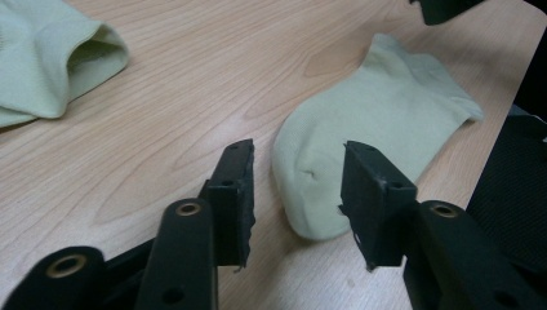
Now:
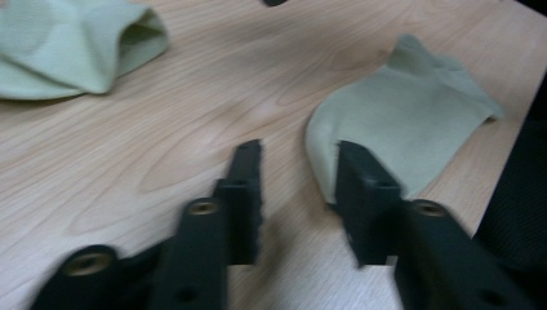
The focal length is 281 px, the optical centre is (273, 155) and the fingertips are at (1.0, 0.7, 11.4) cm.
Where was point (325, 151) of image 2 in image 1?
[292, 167]
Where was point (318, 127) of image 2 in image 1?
[285, 142]
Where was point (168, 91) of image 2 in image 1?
[129, 110]
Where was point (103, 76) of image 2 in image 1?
[56, 99]
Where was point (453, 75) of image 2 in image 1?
[432, 75]
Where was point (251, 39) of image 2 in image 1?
[221, 47]
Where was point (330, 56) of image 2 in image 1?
[304, 60]
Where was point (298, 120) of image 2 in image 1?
[267, 134]
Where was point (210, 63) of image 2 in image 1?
[176, 77]
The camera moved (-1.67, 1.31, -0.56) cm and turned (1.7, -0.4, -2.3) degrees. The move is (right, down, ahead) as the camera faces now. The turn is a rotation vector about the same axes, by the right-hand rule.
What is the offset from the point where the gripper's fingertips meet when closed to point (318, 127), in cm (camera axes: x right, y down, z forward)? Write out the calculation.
Same point in image 1: (285, 142)
Lens distortion: small
With the camera's turn undone = (285, 142) rotated by (-1.7, 0.4, 2.3) degrees = (287, 151)
Parallax in x = 287 - 318 = -31 px
Pixels from centre = 287 - 273 = 14 px
Depth = (focal length * move right - pixels from centre * move ahead) / parallax = (281 * (-1.67) - 14 * (-0.56)) / (-31) = (-469.27 - (-7.84)) / (-31) = -461.43 / (-31) = 14.9 cm
Right of the camera = (x - centre x) * depth / focal length = (318 - 273) * 14.9 / 281 = 2.4 cm
Down from the camera = (y - centre y) * depth / focal length = (127 - 155) * 14.9 / 281 = -1.5 cm
Offset = (right, down, depth) - fingertips = (2.4, -1.5, 14.9) - (1.0, 0.7, 11.4) = (1.4, -2.2, 3.5) cm
Between the fingers? no
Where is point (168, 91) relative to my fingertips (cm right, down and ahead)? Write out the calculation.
Same point in image 1: (129, 110)
Lens distortion: small
With the camera's turn undone = (129, 110) rotated by (-1.7, 0.4, 2.3) degrees = (134, 113)
Parallax in x = 134 - 168 = -34 px
Pixels from centre = 134 - 273 = -139 px
Depth = (focal length * move right - pixels from centre * move ahead) / parallax = (281 * (-1.67) - (-139) * (-0.56)) / (-34) = (-469.27 - 77.84) / (-34) = -547.11 / (-34) = 16.1 cm
Right of the camera = (x - centre x) * depth / focal length = (168 - 273) * 16.1 / 281 = -6.0 cm
Down from the camera = (y - centre y) * depth / focal length = (91 - 155) * 16.1 / 281 = -3.7 cm
Offset = (right, down, depth) - fingertips = (-6.0, -3.7, 16.1) - (1.0, 0.7, 11.4) = (-7.0, -4.4, 4.7) cm
Between the fingers? no
